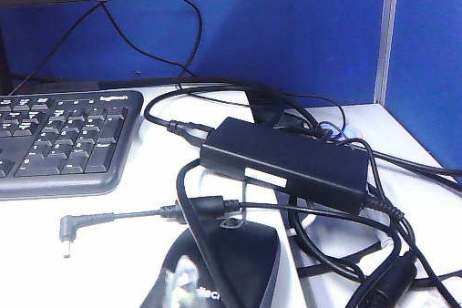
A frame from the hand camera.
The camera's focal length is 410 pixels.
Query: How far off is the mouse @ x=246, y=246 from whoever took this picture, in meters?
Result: 0.230
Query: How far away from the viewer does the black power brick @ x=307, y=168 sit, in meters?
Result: 0.333
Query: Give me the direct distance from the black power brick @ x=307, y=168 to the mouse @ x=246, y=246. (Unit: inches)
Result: 4.8
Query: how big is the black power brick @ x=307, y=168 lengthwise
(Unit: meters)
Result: 0.132
